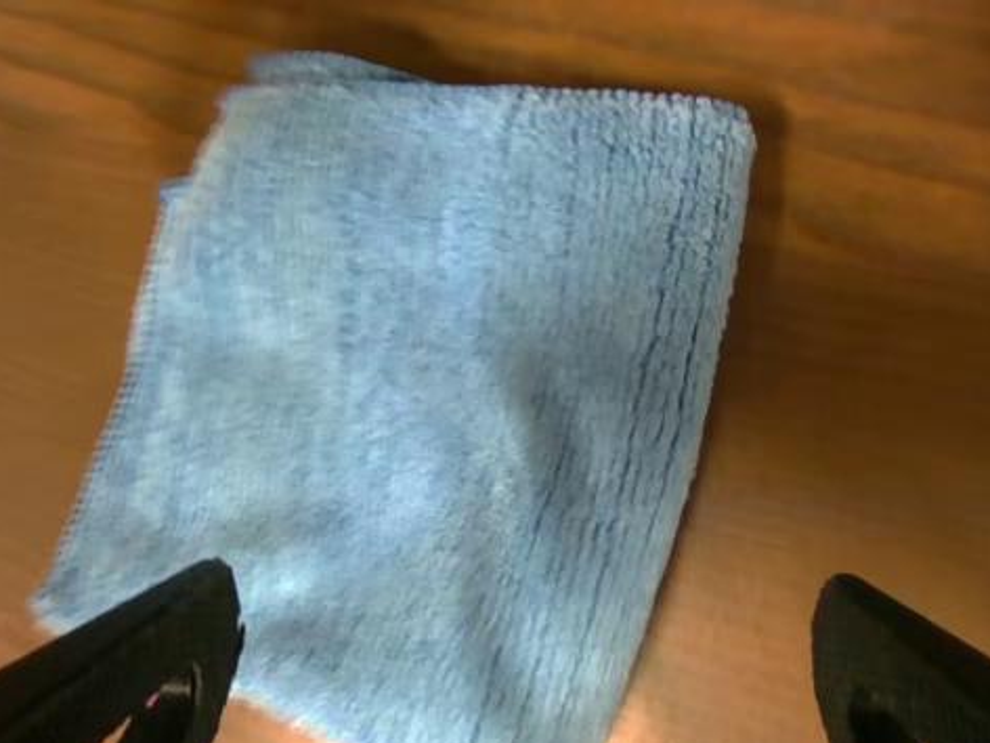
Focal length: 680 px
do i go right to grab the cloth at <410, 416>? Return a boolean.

false

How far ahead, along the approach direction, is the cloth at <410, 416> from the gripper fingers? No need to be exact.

3 inches

